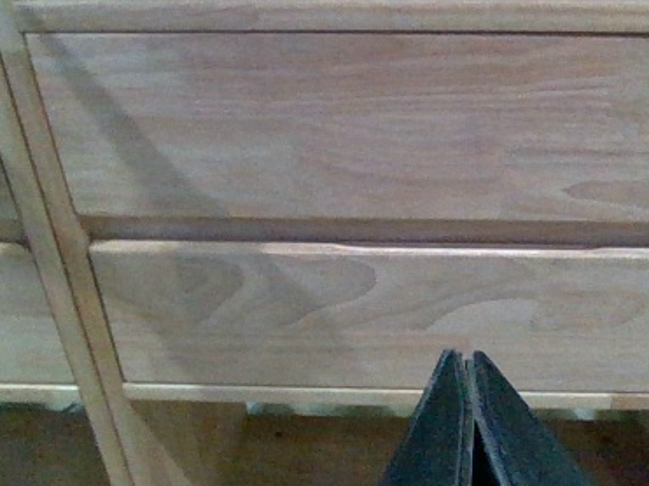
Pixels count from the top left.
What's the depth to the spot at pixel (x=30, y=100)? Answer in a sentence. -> Along the camera's viewing axis, the spot at pixel (x=30, y=100) is 0.464 m out.
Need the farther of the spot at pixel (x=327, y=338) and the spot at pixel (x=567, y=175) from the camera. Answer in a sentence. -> In this photo, of the spot at pixel (x=327, y=338) and the spot at pixel (x=567, y=175), the more distant one is the spot at pixel (x=327, y=338).
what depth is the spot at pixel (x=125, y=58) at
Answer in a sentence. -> The camera is separated from the spot at pixel (x=125, y=58) by 0.439 m.
